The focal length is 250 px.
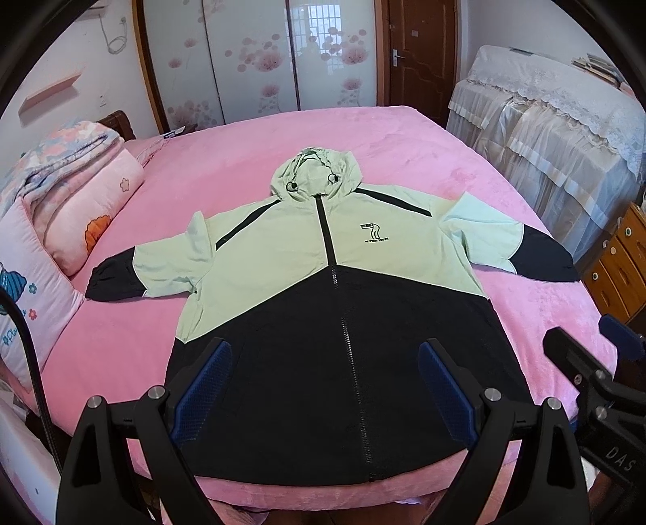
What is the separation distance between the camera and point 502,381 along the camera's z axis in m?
0.276

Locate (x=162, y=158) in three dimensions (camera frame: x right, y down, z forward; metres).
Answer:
(-0.914, -0.660, 1.103)

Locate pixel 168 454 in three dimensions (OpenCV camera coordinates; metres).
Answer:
(-0.039, 0.047, 0.042)

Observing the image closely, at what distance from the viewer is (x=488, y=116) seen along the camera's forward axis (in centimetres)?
107.2

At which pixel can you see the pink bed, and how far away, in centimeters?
(404,145), 82.8 centimeters

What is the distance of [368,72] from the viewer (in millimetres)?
1600

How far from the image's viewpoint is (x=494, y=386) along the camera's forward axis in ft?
0.903

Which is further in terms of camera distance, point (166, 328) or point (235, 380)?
point (166, 328)

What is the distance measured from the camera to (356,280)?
424mm

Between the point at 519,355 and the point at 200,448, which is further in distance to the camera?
the point at 519,355

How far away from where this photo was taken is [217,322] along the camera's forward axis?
1.283 ft

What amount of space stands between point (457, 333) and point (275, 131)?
45.97 inches

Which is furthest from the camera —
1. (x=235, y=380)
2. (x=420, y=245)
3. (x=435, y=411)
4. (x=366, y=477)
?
(x=420, y=245)

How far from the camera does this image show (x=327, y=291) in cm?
41.3

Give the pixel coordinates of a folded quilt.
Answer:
(62, 151)

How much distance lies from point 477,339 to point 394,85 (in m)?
2.948

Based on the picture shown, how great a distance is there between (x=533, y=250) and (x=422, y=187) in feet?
1.147

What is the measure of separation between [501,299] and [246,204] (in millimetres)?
640

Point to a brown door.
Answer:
(420,53)

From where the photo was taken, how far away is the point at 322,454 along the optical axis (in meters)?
0.249
